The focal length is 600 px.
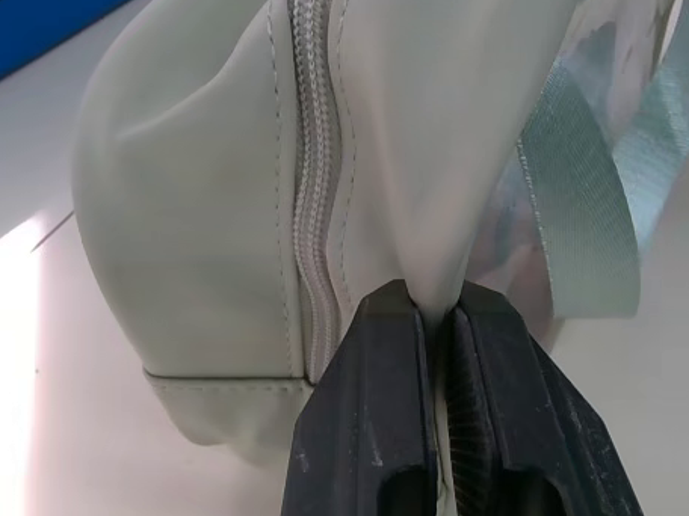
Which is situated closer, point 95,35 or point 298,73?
point 298,73

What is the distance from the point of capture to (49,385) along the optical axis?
0.242 metres

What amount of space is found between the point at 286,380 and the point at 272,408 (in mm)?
11

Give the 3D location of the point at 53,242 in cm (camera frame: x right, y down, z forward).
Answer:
(-14.1, -0.8, 29.4)

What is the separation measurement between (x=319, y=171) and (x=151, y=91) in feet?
0.133

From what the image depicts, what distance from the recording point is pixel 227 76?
10.2 cm

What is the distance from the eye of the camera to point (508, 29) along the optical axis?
0.275 ft

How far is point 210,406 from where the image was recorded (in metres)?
0.142

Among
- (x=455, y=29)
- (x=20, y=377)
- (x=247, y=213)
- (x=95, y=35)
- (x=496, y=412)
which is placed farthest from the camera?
(x=95, y=35)

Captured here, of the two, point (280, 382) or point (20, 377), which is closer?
point (280, 382)

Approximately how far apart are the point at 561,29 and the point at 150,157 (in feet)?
0.245

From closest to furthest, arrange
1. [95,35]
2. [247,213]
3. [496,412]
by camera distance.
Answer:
[496,412] < [247,213] < [95,35]

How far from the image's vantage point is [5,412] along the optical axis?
0.236 metres

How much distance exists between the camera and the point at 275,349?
0.417ft

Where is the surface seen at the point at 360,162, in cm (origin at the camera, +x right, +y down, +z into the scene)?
(0.3, -1.6, 9.7)

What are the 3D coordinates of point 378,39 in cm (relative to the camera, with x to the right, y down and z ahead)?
(0.5, -3.3, 8.9)

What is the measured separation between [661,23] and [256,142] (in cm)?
15.2

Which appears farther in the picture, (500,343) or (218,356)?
(218,356)

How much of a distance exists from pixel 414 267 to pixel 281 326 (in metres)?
0.046

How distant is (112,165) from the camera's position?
0.115m

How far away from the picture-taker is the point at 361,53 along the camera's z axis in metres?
0.090

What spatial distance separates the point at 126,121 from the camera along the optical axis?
0.117 m
